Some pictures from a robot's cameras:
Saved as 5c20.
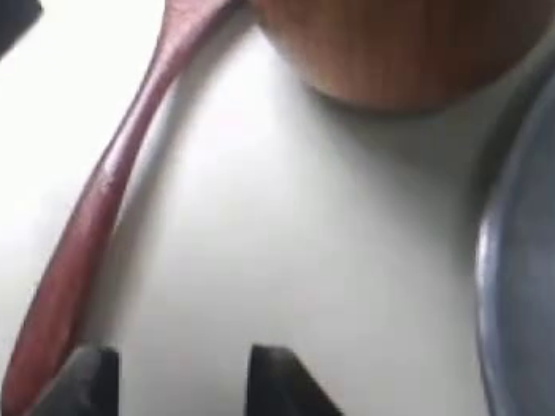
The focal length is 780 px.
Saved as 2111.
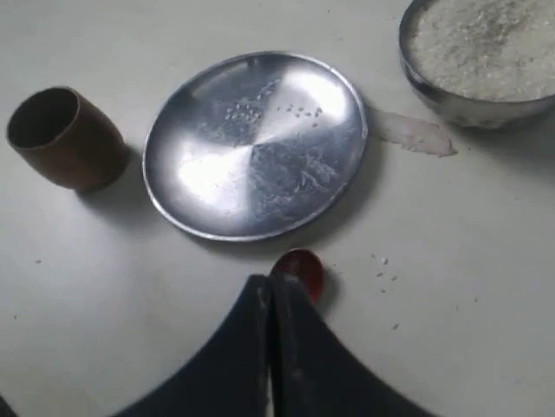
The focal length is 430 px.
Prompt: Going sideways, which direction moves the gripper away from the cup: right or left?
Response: Right.

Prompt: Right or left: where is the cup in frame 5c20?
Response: Right.

